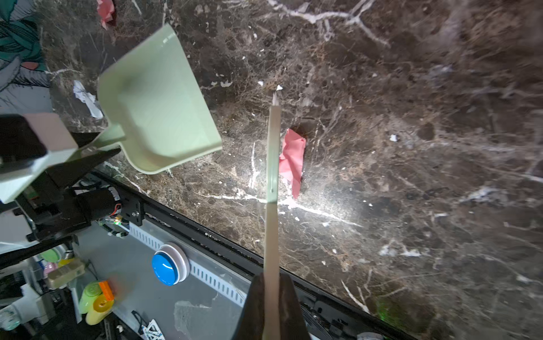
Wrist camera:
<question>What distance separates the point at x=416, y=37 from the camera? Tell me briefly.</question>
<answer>I'd say 187 mm.</answer>
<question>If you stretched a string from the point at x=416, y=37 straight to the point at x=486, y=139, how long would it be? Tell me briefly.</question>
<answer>Straight line: 114 mm.</answer>
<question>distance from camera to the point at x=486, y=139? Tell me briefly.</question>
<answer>The point at x=486, y=139 sits about 184 mm away.</answer>
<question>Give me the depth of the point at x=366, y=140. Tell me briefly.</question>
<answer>226 mm from the camera.</answer>
